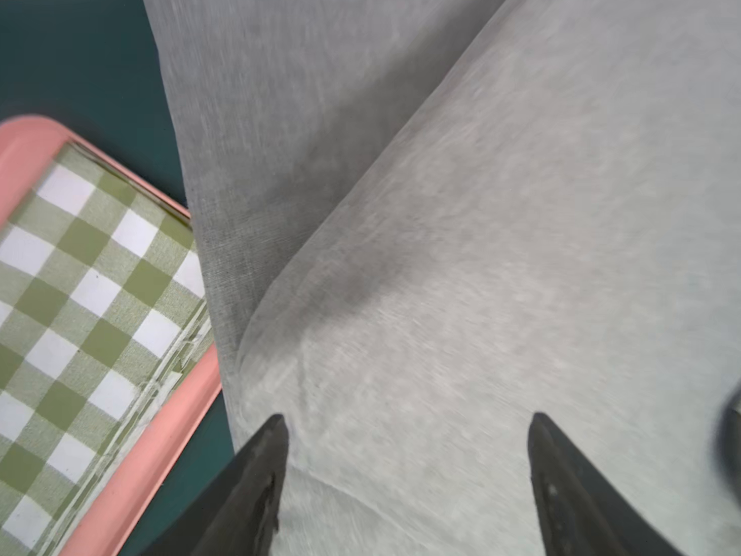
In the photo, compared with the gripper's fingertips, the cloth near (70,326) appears higher.
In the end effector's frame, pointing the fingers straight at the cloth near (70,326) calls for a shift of 234 mm to the left and 63 mm down.
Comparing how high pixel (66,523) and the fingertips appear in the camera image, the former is lower.
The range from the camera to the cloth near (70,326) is 234 mm.
